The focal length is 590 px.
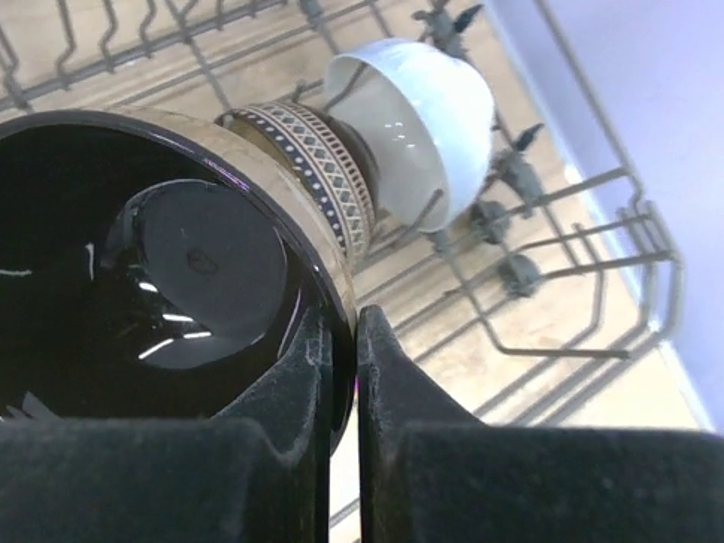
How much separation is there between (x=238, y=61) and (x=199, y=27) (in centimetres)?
3.6

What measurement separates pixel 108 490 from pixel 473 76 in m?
0.325

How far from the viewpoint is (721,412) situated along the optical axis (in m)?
0.539

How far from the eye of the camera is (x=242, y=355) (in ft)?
0.608

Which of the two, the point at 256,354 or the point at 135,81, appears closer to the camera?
the point at 256,354

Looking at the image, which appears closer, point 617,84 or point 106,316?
point 106,316

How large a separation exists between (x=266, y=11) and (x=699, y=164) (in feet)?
1.146

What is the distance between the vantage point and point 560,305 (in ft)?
1.576

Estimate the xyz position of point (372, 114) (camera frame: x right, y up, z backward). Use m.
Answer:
(0.006, 0.094, -0.349)

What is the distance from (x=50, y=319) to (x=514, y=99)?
0.422 metres

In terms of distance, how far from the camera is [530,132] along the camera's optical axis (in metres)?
0.359

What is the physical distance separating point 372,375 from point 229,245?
0.094 meters

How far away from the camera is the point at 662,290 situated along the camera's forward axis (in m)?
0.520

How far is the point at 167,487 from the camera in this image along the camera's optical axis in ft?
0.107

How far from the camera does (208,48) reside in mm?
416

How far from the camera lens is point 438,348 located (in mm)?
440

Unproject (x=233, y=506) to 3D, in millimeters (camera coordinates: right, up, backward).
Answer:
(-8, -14, -34)

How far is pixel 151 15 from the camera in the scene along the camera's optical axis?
15.94 inches

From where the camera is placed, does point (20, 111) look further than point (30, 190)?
Yes

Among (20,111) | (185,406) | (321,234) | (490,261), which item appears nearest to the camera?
(321,234)

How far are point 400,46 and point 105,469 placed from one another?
311 millimetres

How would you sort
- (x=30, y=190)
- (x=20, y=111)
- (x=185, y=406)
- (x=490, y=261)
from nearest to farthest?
1. (x=30, y=190)
2. (x=185, y=406)
3. (x=20, y=111)
4. (x=490, y=261)

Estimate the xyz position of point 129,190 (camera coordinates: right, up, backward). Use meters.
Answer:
(-0.069, 0.024, -0.172)
